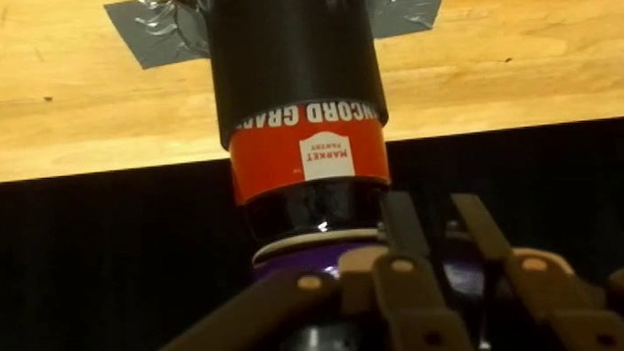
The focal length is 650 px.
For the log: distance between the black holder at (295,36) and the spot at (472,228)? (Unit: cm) I get 15cm.
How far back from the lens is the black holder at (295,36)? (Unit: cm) Looks like 28cm.
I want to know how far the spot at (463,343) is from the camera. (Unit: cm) Looks like 10cm.
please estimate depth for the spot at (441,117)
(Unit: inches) It's about 21in away.
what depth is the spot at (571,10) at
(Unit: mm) About 382mm.
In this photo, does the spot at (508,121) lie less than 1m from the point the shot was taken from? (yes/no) yes
